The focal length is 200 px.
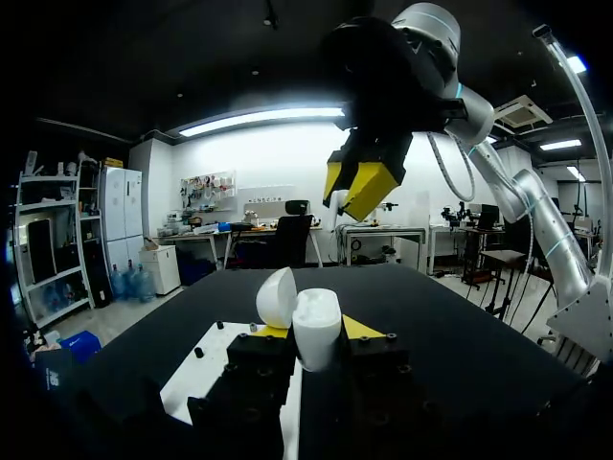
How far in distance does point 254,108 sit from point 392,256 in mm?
3132

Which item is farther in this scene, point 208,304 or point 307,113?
point 307,113

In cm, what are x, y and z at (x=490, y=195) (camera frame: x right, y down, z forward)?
(348.2, -94.9, 296.8)

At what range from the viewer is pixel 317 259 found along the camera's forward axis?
10.116 ft

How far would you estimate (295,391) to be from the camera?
169 mm

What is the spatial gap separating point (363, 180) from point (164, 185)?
13.323ft

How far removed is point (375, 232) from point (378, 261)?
0.88m

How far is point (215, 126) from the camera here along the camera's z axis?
2498mm

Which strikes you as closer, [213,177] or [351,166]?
[351,166]

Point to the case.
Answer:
(316, 326)

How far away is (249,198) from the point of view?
2.99 metres

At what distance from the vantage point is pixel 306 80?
2323 mm

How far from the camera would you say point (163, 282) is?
1.97 metres

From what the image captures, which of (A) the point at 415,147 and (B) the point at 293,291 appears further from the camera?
(A) the point at 415,147

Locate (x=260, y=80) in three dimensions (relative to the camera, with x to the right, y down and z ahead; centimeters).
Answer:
(-92.6, -245.0, 226.5)

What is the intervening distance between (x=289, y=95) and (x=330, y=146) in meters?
1.06

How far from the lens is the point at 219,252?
2833 mm

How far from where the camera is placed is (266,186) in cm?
298.6
